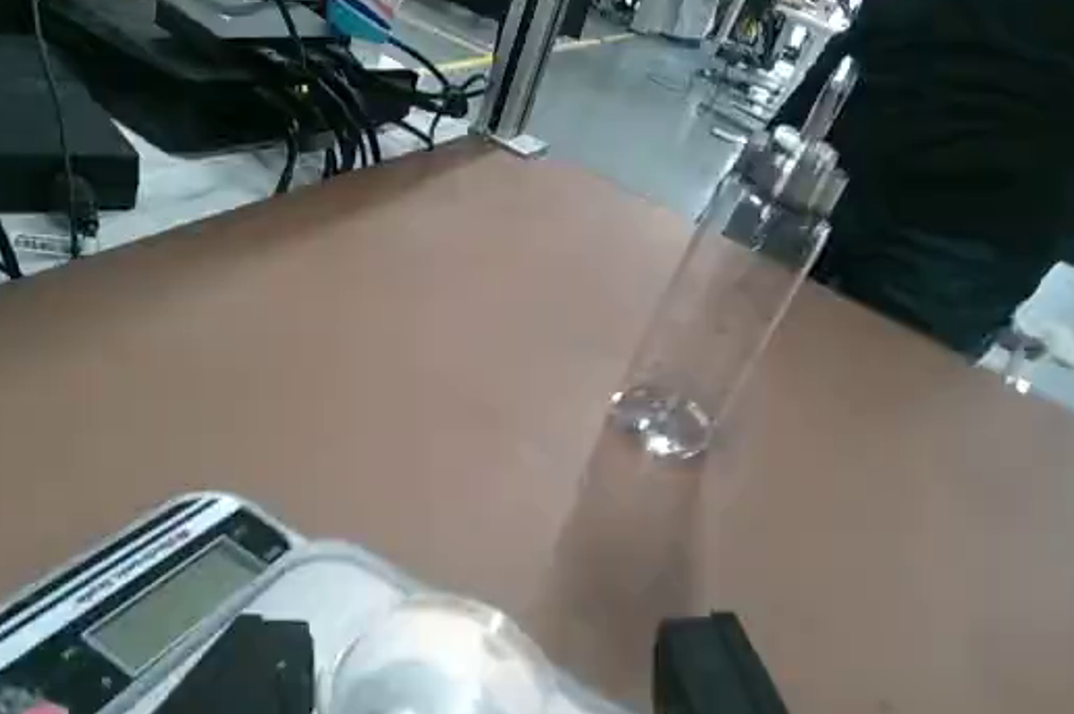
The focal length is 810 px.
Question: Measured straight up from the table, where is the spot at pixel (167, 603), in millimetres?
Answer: 17

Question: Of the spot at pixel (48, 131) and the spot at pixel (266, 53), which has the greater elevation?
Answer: spot at pixel (266, 53)

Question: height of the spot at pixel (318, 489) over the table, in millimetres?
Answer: 0

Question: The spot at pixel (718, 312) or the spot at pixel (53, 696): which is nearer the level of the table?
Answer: spot at pixel (53, 696)

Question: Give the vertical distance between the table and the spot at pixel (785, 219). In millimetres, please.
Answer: 142

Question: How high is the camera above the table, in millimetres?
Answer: 238

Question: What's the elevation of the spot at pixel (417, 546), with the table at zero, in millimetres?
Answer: 0

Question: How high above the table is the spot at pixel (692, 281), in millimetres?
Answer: 93

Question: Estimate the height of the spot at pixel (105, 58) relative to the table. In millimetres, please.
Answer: 26

